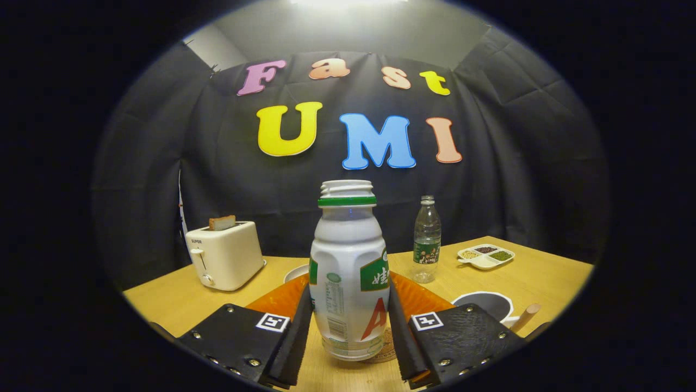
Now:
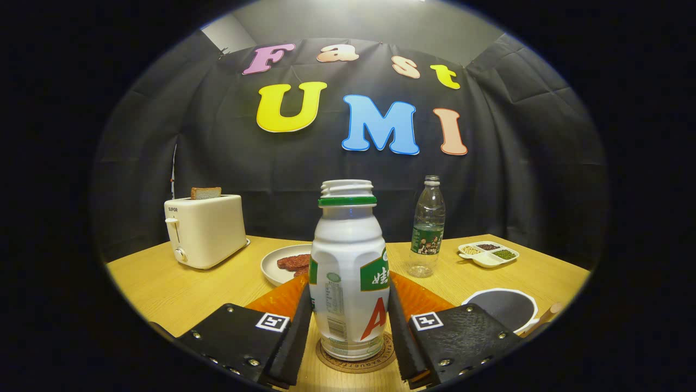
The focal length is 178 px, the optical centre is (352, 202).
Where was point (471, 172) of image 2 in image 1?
[466, 178]
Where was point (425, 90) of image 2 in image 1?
[417, 100]
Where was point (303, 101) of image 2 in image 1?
[301, 123]
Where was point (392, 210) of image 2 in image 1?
[393, 226]
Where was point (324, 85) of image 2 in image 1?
[320, 105]
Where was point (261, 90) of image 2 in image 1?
[258, 113]
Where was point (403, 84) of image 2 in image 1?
[395, 96]
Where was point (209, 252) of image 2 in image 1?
[233, 276]
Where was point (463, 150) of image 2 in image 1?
[458, 157]
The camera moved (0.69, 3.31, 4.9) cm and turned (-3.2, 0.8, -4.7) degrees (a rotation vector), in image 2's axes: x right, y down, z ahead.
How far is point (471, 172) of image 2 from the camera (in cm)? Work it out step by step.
In image 1: (466, 178)
Lens distortion: too large to triangulate
Estimated depth ≈ 77.0 cm
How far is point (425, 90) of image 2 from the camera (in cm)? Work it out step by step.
In image 1: (417, 100)
Lens distortion: too large to triangulate
Estimated depth ≈ 71.9 cm
